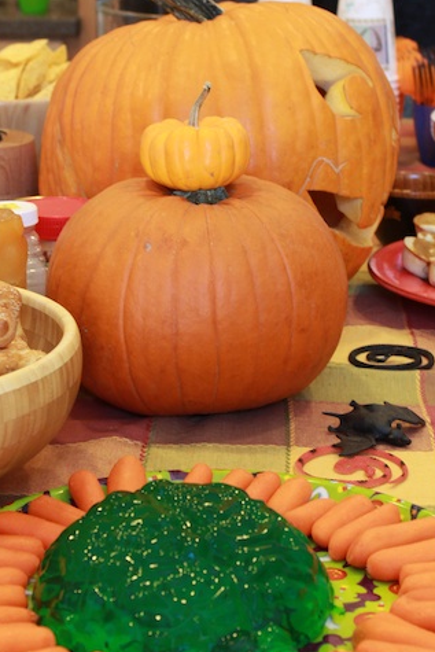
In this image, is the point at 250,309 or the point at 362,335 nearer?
the point at 250,309

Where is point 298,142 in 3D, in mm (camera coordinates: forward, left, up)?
(1335, -92, 210)

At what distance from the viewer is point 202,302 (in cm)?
108

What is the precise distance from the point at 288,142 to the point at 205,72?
0.12 metres

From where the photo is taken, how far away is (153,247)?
1084 millimetres

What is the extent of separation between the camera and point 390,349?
4.16 ft

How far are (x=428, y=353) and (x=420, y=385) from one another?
0.26 ft

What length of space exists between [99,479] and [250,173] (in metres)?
0.52

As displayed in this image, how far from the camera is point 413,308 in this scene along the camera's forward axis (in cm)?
143

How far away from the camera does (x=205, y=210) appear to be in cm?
110

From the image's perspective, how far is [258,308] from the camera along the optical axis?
109 centimetres

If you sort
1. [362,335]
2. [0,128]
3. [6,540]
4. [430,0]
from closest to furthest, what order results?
[6,540]
[362,335]
[0,128]
[430,0]

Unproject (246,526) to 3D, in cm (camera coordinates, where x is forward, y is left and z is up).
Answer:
(75, -2, -13)

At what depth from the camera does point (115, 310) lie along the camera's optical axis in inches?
43.1

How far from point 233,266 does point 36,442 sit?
0.28 m

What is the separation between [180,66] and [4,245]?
360mm

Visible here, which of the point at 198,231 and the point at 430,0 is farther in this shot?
the point at 430,0

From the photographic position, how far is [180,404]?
3.66ft

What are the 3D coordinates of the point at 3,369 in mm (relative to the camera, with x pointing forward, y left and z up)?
(873, 160, -33)

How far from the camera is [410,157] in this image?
7.06 feet

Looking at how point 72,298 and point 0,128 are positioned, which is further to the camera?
point 0,128

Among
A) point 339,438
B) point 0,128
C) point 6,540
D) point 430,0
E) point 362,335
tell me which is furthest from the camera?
point 430,0

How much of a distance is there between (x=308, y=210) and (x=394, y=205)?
17.4 inches
